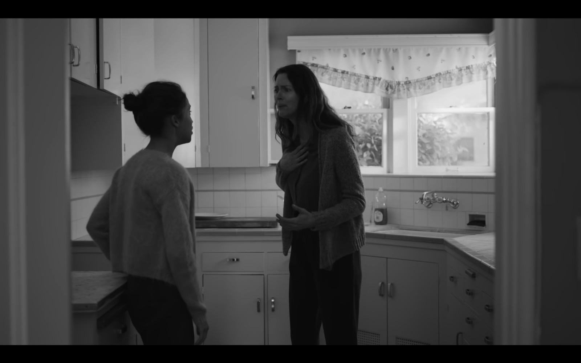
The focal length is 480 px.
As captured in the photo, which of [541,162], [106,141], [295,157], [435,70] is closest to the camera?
[541,162]

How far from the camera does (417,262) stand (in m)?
2.59

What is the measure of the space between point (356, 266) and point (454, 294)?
0.84 m

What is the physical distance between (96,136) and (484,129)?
2.50 metres

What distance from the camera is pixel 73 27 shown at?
1.67 metres

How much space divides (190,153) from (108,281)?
181 centimetres

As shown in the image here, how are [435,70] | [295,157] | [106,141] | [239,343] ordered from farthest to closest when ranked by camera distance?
[435,70]
[239,343]
[106,141]
[295,157]

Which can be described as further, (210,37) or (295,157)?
(210,37)

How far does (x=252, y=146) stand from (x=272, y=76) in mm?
597

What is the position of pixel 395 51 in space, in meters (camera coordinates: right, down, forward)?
(0.73, -0.91, 3.31)

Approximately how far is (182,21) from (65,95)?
2.15m

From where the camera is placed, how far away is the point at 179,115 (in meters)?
1.24

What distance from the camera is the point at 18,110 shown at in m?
0.85

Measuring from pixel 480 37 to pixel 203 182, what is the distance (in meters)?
2.17

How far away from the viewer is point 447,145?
10.9ft

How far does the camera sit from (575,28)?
2.64ft

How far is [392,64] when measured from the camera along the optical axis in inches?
130

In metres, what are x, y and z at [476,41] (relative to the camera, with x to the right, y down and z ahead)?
(1.27, -0.96, 3.24)

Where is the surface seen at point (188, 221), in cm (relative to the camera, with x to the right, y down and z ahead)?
(-25, 10, 114)

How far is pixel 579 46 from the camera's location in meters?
0.81

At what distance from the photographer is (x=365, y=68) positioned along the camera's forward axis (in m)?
3.33

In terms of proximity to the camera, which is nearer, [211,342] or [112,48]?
[112,48]
